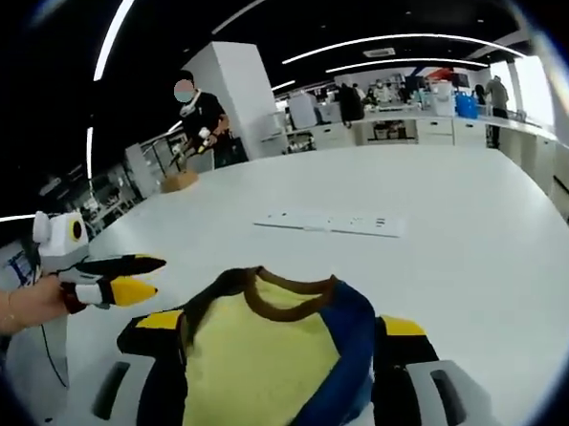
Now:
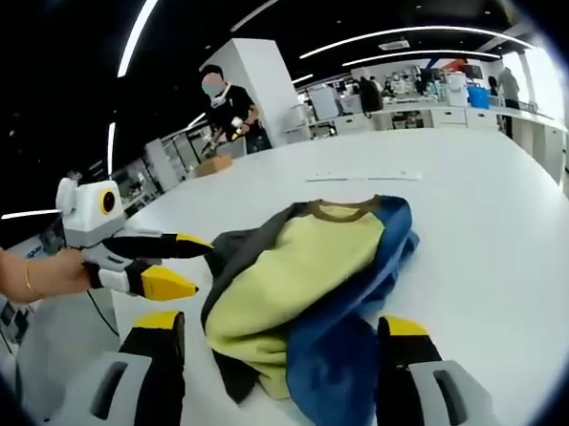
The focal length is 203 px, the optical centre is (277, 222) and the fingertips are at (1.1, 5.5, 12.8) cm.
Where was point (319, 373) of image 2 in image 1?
out of view
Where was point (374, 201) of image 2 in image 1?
[328, 284]
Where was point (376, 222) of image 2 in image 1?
[325, 334]
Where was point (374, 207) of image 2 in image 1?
[325, 299]
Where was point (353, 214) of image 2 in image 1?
[295, 307]
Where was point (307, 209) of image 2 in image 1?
[243, 280]
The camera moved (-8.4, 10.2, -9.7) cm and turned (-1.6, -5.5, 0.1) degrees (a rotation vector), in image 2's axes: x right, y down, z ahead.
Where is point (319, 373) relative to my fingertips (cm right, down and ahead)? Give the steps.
In image 1: out of view, so can't triangulate
Estimated depth: about 11.4 cm
Right of the camera: about 3.0 cm
Down from the camera: about 10.9 cm
Offset = (right, down, depth) - fingertips = (3.0, 10.9, 11.4) - (1.1, 5.5, 12.8) = (1.9, 5.4, -1.4) cm
Between the fingers? no
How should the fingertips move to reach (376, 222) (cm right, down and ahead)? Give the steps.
In image 1: (325, 334)
Lens distortion: too large to triangulate
Estimated depth: about 24.9 cm
Right of the camera: about 13.1 cm
Down from the camera: about 0.0 cm
Offset = (right, down, depth) - fingertips = (13.1, 0.0, 24.9) - (1.1, 5.5, 12.8) = (12.0, -5.5, 12.1) cm
Between the fingers? no
